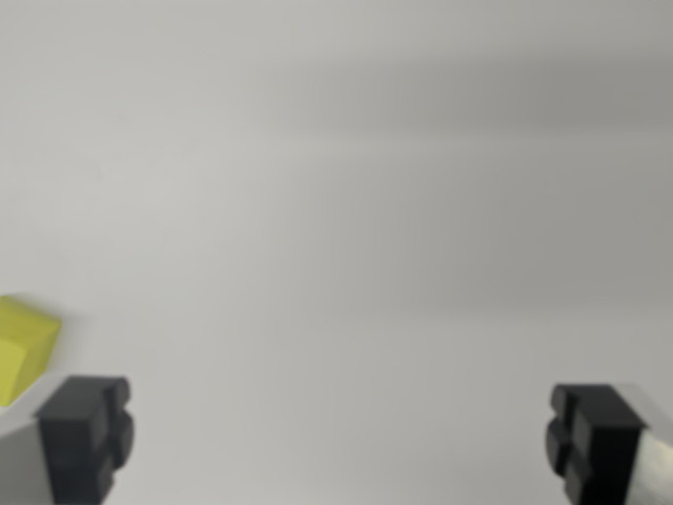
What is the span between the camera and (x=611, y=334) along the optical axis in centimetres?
44.1

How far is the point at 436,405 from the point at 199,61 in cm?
33.3

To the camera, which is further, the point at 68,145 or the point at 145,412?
the point at 145,412

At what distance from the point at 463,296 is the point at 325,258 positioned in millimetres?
116

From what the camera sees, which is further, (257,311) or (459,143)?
(257,311)

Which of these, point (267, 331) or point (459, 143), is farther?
point (267, 331)

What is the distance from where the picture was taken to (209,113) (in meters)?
0.399

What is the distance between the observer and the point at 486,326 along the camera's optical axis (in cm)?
44.0

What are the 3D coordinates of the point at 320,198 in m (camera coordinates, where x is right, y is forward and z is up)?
(-0.019, 0.415, 0.044)

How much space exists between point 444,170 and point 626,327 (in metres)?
0.200

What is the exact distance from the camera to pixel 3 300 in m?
0.432

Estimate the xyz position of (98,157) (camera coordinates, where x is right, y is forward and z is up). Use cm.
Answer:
(-18.6, 40.5, 7.3)

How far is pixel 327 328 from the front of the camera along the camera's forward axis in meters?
0.440

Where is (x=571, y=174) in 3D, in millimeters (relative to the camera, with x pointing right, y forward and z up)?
(174, 412, 62)

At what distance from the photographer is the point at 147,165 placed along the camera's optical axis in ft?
1.336

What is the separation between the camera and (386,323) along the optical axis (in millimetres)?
439

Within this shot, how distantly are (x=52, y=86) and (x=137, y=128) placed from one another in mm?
66

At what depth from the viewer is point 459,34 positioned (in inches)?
15.30

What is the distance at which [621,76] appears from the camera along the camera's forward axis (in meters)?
0.396

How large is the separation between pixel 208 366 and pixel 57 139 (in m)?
0.212

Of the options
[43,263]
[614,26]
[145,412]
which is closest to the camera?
[614,26]

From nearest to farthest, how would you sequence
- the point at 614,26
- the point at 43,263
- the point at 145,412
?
the point at 614,26
the point at 43,263
the point at 145,412

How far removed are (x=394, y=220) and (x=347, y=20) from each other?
0.493ft
